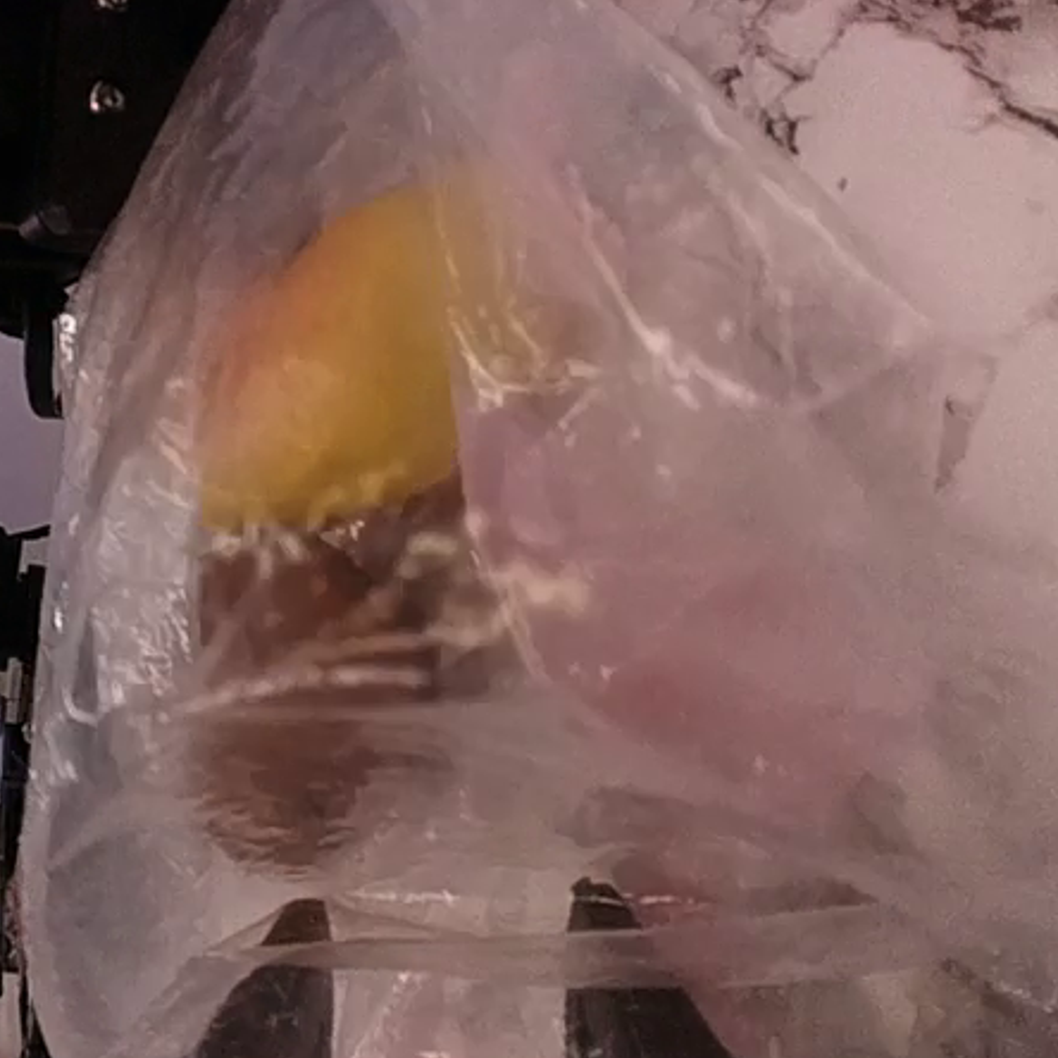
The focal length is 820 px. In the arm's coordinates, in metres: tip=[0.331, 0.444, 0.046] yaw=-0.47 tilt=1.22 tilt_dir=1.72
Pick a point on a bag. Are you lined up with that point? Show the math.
Bag: pixel (563, 694)
Where the gripper would land if it went straight down: (618, 914)
Offset right in the image ≈ -0.002 m
Offset up in the image ≈ 0.034 m
Image right, in the arm's axes = (cos(yaw), sin(yaw)) = (cos(-0.47), sin(-0.47)) = (0.892, -0.453)
Image up, in the arm's axes = (-sin(yaw), cos(yaw)) = (0.453, 0.892)
Move = offset right * image right + offset up * image up = -0.002 * (0.892, -0.453) + 0.034 * (0.453, 0.892) = (0.014, 0.031) m
Goal = tip + move = (0.331, 0.444) + (0.014, 0.031) = (0.345, 0.475) m
Distance to move = sqrt(0.014^2 + 0.031^2) = 0.034 m
Lined up (within 0.02 m)? 0.034 >= 0.02, so no
